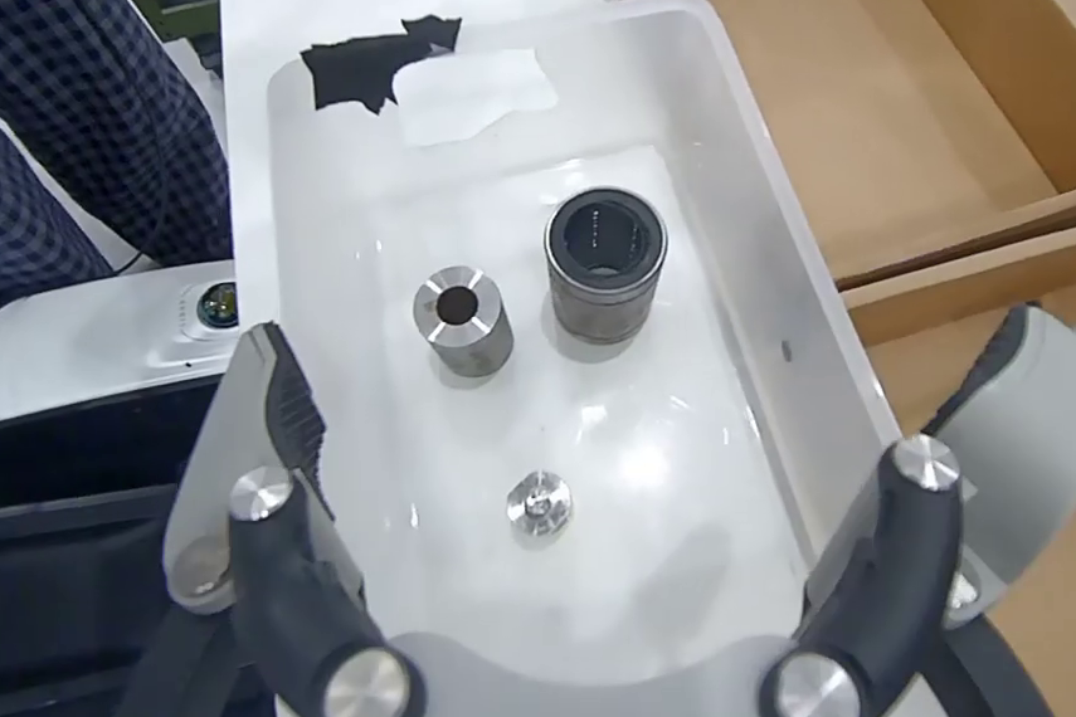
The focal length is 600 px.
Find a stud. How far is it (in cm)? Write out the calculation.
Position in the image: (538, 505)
Endpoints: (522, 532), (558, 477)
Apparent span = √((558 − 522)² + (532 − 477)²) = 66 px
Actual span ≈ 2.7 cm
Depth = focal length × actual span / apparent span = 600 × 2.7 / 66 = 24.5 cm
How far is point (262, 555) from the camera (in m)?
0.074
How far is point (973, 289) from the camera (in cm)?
27.7
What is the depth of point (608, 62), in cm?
29.2
